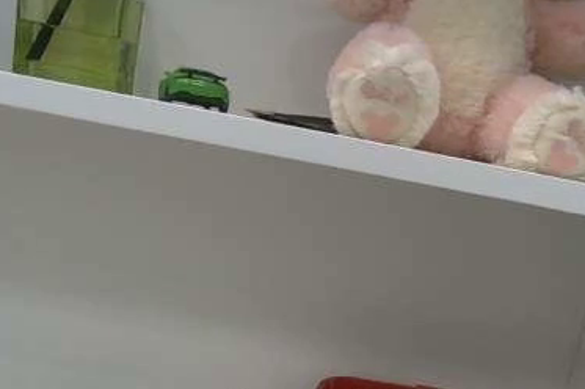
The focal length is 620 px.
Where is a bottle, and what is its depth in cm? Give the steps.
Pixel: (77, 21)
Endpoints: (18, 5), (140, 22)
Span in the image = sqrt((140 - 18)^2 + (22 - 5)^2) = 123 px
Real span ≈ 9.8 cm
Depth = focal length * real span / span in the image = 620 * 9.8 / 123 = 49.4 cm
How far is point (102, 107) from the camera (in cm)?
33.3
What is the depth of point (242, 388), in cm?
61.8
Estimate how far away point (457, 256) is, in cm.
59.4
